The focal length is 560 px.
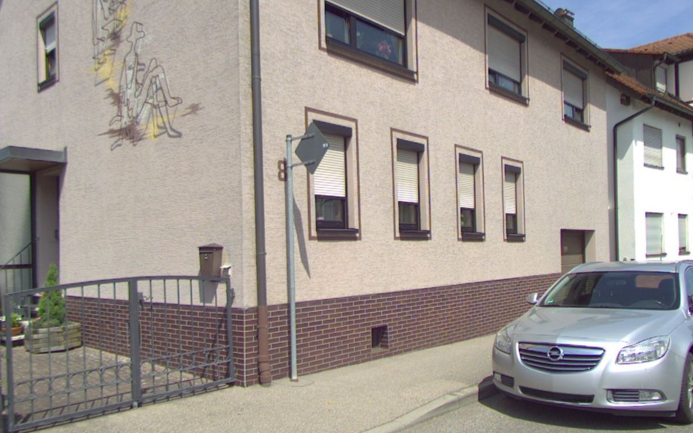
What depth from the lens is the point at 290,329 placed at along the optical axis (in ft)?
21.6

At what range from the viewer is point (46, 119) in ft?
32.5

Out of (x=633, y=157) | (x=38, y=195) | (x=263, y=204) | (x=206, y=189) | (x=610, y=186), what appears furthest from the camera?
(x=633, y=157)

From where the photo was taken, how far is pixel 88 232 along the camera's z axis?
8.71m

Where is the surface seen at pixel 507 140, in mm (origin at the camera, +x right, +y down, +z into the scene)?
(3158, -1417, 11356)

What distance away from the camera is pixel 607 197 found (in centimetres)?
1582

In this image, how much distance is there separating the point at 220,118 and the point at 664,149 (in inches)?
729

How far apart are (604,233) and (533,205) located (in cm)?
452

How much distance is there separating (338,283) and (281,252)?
1.06 metres

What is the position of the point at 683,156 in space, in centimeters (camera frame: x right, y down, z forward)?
(1272, -214, 2212)

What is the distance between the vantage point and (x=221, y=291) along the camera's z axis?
642 cm

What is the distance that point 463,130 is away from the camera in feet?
32.9

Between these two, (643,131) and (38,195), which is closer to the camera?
(38,195)

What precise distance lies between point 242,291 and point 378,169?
2.89 meters

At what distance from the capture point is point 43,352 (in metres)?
8.08

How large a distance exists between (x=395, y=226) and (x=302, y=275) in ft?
6.77

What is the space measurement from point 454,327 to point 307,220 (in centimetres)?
374

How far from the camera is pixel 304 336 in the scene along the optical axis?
6772mm

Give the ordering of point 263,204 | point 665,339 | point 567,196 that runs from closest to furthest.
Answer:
1. point 665,339
2. point 263,204
3. point 567,196

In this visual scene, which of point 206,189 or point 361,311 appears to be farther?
point 361,311

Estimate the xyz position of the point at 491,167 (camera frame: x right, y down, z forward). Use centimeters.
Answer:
(269, -87, 1072)

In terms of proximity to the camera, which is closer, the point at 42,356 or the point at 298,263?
the point at 298,263

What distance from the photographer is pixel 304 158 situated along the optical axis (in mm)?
6463
